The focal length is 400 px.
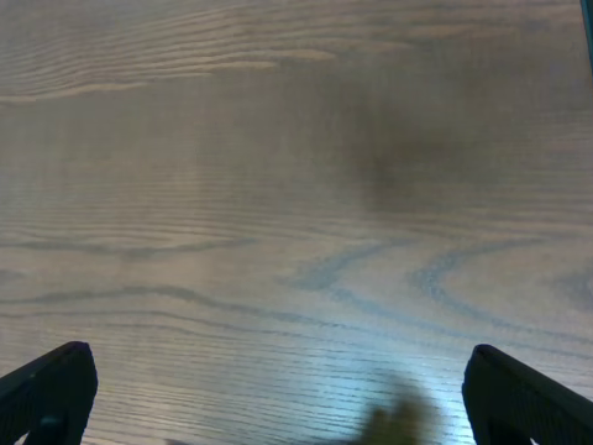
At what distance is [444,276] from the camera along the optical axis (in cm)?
34.3

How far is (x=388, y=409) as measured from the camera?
1.118ft

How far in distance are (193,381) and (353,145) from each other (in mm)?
277

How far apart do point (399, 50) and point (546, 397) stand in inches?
14.45

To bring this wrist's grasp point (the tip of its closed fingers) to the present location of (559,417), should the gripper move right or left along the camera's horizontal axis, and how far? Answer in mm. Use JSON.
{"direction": "right", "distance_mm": 48}

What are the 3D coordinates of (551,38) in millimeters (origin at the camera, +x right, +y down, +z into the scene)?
(214, -154, 346)

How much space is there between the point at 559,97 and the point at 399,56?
0.448 feet

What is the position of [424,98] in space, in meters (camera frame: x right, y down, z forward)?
(0.115, -0.112, 0.367)

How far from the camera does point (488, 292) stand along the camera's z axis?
0.33 meters

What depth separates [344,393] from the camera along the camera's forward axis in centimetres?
35.2

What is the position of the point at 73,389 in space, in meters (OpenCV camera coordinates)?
(-0.049, 0.037, 0.085)

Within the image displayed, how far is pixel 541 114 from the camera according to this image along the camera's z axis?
1.115 feet

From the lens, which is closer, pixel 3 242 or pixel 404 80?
pixel 404 80

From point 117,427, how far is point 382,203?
351 millimetres

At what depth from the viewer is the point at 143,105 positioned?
0.45 metres

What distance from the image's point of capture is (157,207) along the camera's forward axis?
0.43 meters

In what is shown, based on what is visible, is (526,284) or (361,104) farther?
(361,104)

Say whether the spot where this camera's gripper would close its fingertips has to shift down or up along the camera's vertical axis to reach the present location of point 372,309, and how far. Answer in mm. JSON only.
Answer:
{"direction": "down", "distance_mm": 42}

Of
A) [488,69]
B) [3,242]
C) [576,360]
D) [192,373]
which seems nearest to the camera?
[576,360]

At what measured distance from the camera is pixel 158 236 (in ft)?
1.38

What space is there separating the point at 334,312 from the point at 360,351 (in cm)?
4.0

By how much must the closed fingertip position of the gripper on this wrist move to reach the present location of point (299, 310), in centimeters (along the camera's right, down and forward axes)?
(0.8, 4.8, 27.6)

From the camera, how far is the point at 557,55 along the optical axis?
343mm

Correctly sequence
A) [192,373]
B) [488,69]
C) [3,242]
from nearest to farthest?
1. [488,69]
2. [192,373]
3. [3,242]

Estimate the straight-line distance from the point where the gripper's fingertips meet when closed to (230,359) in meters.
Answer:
0.31

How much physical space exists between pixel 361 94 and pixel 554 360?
10.75 inches

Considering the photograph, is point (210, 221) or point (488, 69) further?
point (210, 221)
